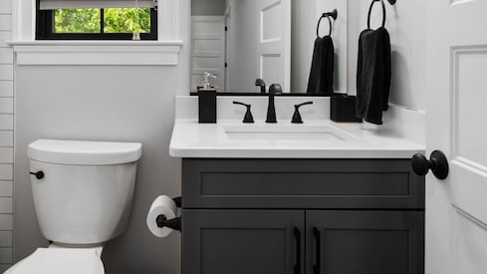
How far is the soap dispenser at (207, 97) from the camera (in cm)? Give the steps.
Edges: (207, 72), (207, 123)
Real size ~ 21.4 cm
Apparent size = 123 - 72 = 51 px
Focal length ~ 440 px
Depth = focal length * real size / apparent size = 440 * 21.4 / 51 = 184.6 cm
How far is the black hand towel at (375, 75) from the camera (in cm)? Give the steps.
Edges: (373, 29), (373, 124)
Real size ~ 34.1 cm
Apparent size = 124 - 29 = 95 px
Depth = focal length * real size / apparent size = 440 * 34.1 / 95 = 157.9 cm
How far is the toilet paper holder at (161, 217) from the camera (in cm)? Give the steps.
Edges: (173, 197), (173, 230)
Real size ~ 10.4 cm
Apparent size = 230 - 197 = 33 px
Depth = focal length * real size / apparent size = 440 * 10.4 / 33 = 138.7 cm
